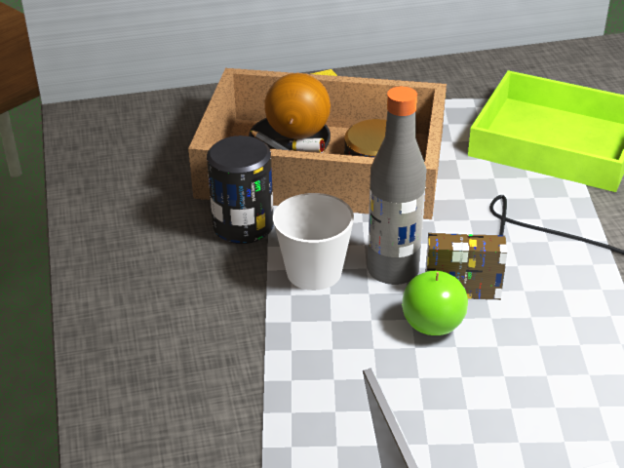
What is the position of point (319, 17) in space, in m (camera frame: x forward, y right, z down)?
(1.708, 0.012, -0.355)

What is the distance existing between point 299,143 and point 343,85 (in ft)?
0.393

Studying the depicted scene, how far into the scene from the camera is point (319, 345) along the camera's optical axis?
1.105m

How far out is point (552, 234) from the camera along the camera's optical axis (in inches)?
49.18

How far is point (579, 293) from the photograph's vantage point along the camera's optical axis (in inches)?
45.87

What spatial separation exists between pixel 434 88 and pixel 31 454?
3.261 feet

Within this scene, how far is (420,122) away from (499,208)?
7.38 inches

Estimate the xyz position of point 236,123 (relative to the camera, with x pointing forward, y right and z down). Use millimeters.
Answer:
(1445, -105, -153)

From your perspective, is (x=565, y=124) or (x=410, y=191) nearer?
(x=410, y=191)

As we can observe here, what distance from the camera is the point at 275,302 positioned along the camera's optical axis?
1.159 metres

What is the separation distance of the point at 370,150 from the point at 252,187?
20.5cm

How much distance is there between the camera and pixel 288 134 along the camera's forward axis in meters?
1.315

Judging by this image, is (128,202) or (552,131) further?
(552,131)

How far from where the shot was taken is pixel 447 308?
1075mm

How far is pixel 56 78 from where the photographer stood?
1668mm

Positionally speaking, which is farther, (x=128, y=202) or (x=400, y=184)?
(x=128, y=202)

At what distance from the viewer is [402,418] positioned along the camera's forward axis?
1.024 m

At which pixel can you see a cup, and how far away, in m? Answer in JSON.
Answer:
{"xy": [313, 224], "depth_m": 1.200}
